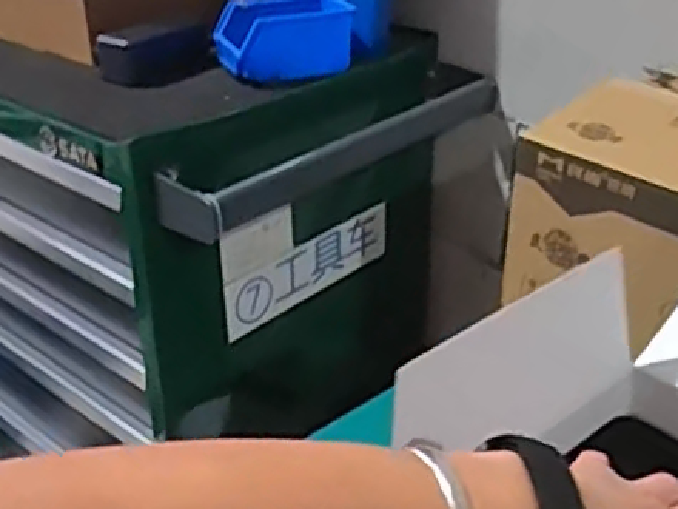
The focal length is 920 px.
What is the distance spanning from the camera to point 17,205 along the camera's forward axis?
4.370 feet

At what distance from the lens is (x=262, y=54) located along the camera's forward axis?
975mm

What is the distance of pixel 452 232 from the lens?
1.23 metres

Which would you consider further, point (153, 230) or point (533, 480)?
point (153, 230)

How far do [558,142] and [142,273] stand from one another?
16.70 inches

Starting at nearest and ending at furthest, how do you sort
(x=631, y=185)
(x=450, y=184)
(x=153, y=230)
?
(x=631, y=185), (x=153, y=230), (x=450, y=184)

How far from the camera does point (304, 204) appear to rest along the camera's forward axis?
3.291 feet

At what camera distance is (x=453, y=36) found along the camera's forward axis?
3.587 feet

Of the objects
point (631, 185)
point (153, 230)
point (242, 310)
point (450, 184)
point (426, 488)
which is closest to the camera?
point (426, 488)

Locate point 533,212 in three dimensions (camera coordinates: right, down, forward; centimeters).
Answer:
(16.3, -3.5, 77.1)

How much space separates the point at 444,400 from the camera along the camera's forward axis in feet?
1.46

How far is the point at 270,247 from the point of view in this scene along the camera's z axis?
38.74 inches

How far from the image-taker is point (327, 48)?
0.99 meters

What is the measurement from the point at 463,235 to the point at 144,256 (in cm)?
48.5

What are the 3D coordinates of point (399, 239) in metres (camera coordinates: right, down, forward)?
(0.078, -0.019, 1.177)

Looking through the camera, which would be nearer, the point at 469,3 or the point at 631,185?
the point at 631,185

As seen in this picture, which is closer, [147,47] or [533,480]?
[533,480]

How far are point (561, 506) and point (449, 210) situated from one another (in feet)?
2.95

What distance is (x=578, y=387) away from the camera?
0.52 meters

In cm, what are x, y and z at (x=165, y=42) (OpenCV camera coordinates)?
(-19.5, -23.8, 103.0)

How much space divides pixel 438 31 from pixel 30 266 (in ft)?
2.37

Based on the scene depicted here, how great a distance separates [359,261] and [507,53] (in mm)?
299

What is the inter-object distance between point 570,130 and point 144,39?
498 mm
